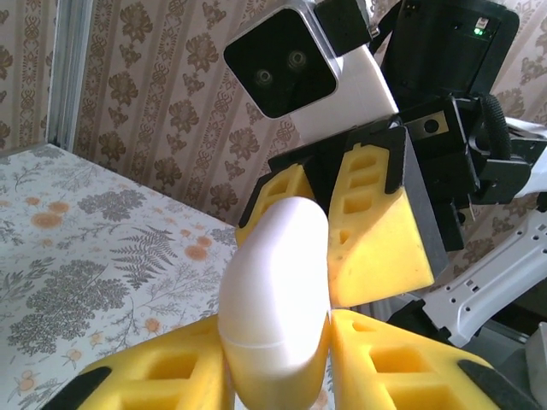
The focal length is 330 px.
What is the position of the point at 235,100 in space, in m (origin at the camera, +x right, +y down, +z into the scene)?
(-0.083, -0.213, 0.674)

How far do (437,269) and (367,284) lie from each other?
0.031m

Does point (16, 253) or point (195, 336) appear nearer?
point (195, 336)

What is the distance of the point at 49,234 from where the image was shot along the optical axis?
49.7cm

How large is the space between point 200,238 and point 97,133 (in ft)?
1.213

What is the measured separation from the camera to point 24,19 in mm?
575

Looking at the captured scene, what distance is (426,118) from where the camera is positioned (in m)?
0.147

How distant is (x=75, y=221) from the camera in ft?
1.775

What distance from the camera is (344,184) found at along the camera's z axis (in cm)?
12.0

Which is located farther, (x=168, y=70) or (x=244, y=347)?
(x=168, y=70)

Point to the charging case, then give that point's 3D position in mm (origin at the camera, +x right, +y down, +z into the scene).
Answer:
[273,282], at (-1, 16, 68)

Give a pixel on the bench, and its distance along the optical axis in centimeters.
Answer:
(94, 256), 49.7 centimeters

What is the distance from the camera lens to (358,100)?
0.160 m

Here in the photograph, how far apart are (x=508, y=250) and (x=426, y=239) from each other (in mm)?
380

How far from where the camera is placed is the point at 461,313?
1.326 feet

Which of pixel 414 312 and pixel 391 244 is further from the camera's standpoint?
pixel 414 312

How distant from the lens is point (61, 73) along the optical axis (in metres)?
0.683

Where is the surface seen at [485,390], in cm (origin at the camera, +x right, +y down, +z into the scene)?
(3.4, 3.0, 5.4)

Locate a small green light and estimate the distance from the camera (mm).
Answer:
(477, 31), 181 mm

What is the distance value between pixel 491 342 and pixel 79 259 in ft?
2.323
